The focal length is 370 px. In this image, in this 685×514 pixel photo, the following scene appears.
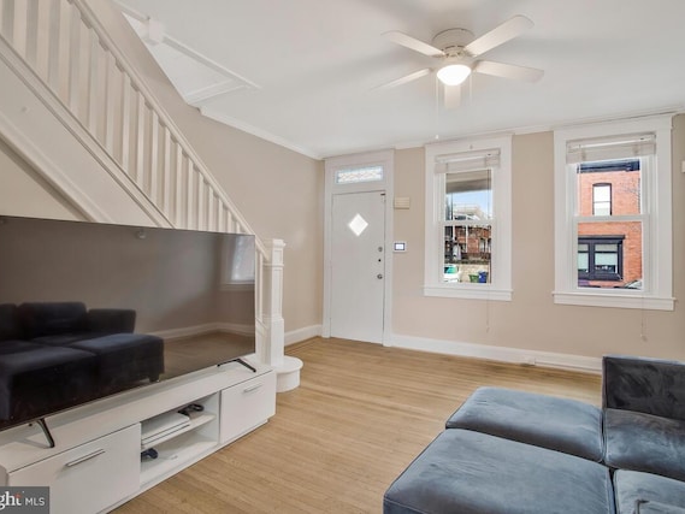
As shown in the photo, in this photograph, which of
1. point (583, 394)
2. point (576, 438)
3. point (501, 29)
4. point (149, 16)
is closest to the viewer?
point (576, 438)

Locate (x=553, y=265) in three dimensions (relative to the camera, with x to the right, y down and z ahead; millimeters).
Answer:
(2212, 89, 3806)

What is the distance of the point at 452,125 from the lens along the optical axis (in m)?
3.92

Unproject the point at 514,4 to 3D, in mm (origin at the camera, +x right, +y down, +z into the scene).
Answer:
(946, -1385, 1996)

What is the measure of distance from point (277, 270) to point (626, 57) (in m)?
2.98

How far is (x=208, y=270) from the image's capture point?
237 centimetres

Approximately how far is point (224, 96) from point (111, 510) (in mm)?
3015

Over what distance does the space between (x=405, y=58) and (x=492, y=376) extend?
295 centimetres

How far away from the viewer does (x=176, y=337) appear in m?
2.17

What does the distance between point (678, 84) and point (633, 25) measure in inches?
46.7

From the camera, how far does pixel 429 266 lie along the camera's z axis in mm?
4466

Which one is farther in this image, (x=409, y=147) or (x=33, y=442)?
(x=409, y=147)

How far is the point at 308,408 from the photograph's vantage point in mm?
2869

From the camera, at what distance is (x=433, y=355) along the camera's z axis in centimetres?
429

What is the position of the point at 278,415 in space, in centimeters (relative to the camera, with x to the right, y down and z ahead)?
(-47, 118, 274)

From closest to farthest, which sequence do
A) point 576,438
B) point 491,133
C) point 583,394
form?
point 576,438, point 583,394, point 491,133

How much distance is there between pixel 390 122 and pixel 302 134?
105 cm

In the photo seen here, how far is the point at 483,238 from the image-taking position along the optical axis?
4.23m

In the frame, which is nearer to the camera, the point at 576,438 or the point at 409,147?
the point at 576,438

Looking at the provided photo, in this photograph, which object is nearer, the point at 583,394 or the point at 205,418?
the point at 205,418

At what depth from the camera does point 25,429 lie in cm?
171

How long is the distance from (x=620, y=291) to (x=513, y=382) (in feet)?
4.67

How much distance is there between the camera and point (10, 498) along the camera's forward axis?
57.8 inches
